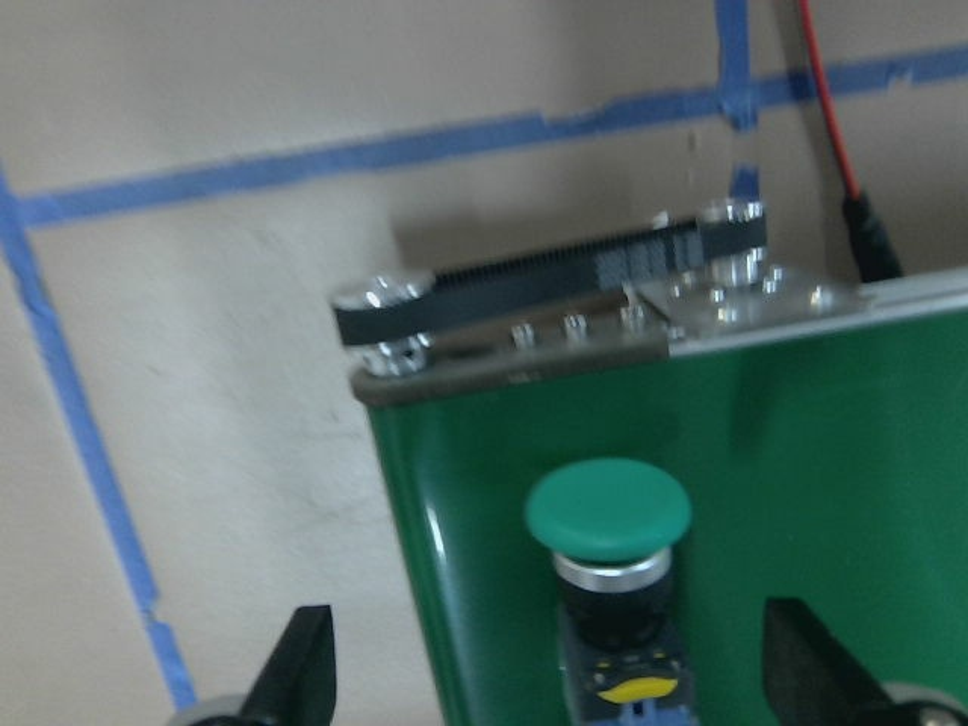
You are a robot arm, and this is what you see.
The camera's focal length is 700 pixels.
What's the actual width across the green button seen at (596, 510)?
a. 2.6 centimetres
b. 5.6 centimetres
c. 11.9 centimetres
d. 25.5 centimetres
a. 2.6 centimetres
